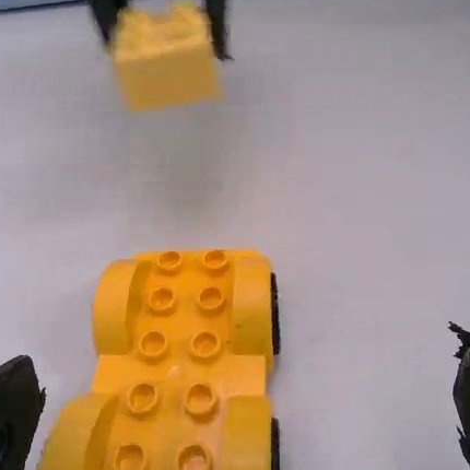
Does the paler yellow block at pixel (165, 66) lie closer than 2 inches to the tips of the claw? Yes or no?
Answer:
no
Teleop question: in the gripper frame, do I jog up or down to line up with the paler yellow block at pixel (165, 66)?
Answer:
up
